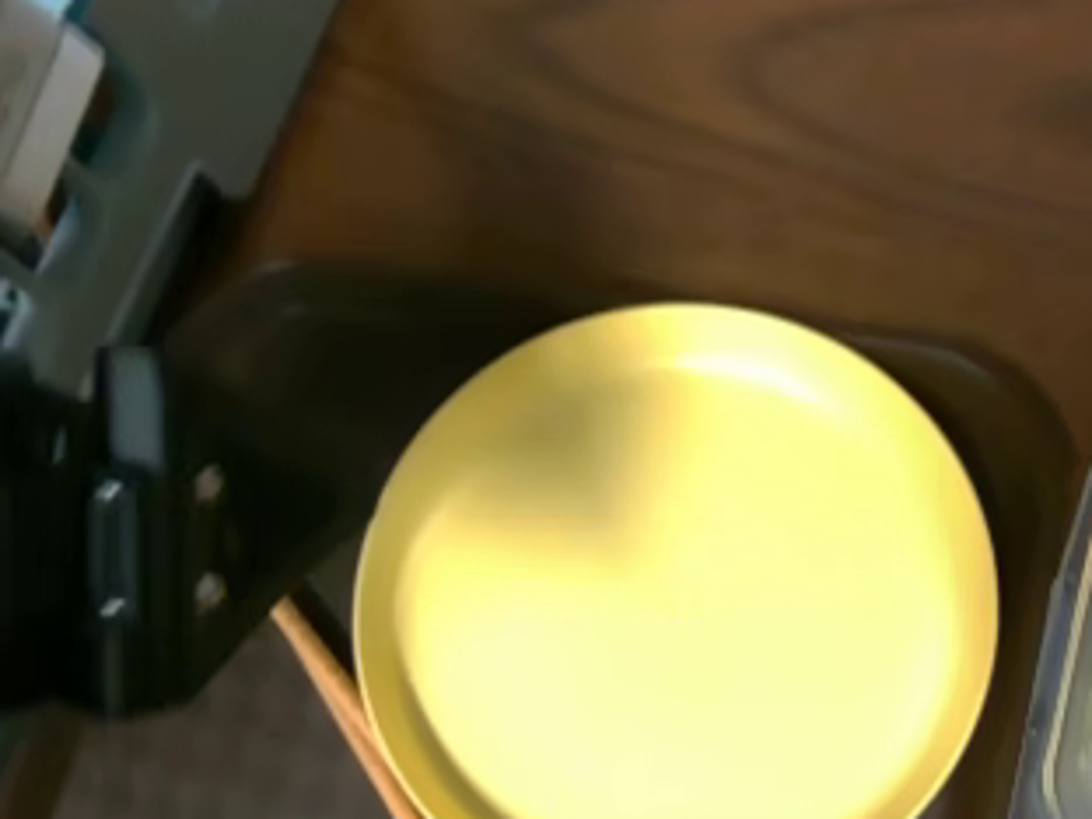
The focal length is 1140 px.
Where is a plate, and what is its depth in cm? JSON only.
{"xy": [677, 596], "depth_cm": 34.8}
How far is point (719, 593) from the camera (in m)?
0.345
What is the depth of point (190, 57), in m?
0.386
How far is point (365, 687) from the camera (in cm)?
34.4
